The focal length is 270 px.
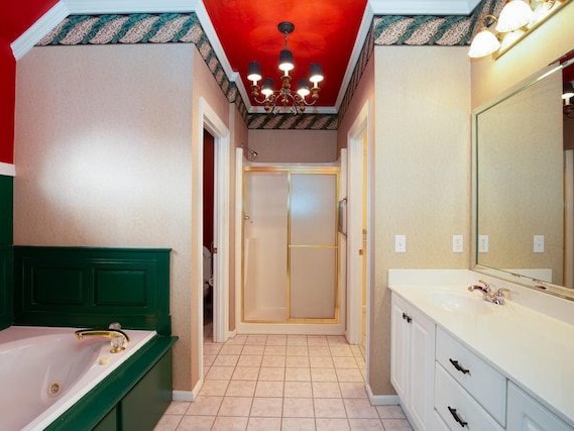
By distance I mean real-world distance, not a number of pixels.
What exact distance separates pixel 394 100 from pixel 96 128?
212 centimetres

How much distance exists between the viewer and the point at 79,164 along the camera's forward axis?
2012 millimetres

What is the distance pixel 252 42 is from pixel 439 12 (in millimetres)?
1422

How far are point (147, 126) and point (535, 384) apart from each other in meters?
2.37

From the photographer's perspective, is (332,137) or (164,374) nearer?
(164,374)

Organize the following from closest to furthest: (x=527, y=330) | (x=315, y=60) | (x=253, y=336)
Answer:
(x=527, y=330), (x=315, y=60), (x=253, y=336)

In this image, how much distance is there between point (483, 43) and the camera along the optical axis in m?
1.51

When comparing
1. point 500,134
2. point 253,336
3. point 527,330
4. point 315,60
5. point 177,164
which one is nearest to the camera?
point 527,330

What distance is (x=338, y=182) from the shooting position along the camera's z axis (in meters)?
3.16

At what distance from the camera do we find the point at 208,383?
7.12 feet

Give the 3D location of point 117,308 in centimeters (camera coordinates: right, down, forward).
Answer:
(-120, 66, 198)

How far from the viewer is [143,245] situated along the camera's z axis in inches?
77.5

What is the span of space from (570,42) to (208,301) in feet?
13.3

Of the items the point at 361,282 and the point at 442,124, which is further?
the point at 361,282

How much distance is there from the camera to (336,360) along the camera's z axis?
8.20 feet

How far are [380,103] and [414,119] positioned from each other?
0.26m

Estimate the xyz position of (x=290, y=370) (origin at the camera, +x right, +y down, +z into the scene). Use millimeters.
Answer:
(31, 1325, 2327)

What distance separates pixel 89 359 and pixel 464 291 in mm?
2429

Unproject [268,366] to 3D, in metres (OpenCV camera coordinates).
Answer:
(-0.15, 1.32, 2.40)

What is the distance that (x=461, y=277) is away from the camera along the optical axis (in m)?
1.82

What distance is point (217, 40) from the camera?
2247mm

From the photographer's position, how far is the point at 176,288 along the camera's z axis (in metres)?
1.96

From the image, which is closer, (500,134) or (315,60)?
(500,134)
